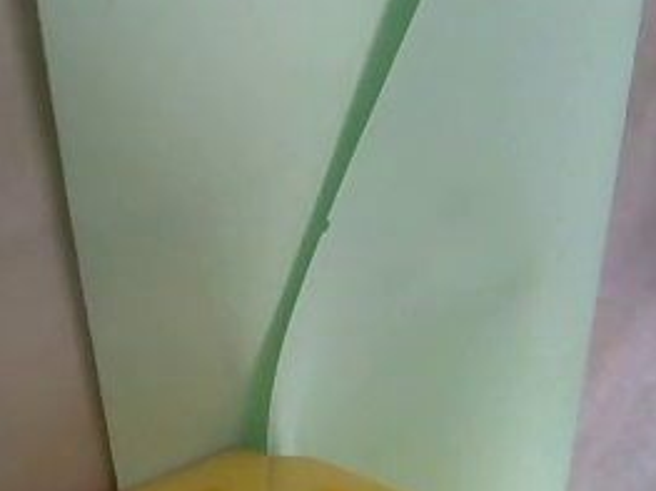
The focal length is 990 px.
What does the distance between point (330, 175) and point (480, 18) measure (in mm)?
23

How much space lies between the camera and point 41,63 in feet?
0.207

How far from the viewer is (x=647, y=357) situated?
0.167m

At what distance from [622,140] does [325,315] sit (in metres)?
0.059

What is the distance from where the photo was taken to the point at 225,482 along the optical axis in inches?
3.37

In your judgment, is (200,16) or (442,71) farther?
(442,71)

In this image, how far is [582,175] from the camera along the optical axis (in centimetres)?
12.2

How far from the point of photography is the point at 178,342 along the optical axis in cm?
8.1

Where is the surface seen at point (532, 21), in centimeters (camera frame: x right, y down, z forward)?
(2.1, -2.4, 10.3)

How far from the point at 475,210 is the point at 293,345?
2.7cm

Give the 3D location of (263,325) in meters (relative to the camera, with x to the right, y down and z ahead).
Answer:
(-0.006, 0.007, 0.088)

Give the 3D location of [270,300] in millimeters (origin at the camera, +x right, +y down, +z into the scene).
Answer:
(-5, 5, 88)

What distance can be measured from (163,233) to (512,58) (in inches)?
1.80

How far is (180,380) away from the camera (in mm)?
83

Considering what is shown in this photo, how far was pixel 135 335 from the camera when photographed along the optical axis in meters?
0.078

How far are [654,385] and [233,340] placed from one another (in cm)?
11.0

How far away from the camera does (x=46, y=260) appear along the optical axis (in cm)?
6.9

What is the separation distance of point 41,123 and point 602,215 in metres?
0.086

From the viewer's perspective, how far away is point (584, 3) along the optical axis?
10.9 cm
